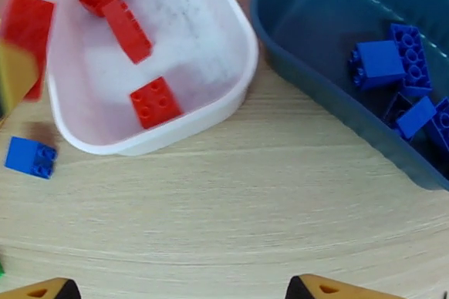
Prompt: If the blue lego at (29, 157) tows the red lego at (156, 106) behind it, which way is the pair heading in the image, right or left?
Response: left

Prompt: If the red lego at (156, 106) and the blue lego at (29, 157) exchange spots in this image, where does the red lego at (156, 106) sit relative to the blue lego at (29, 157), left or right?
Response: left

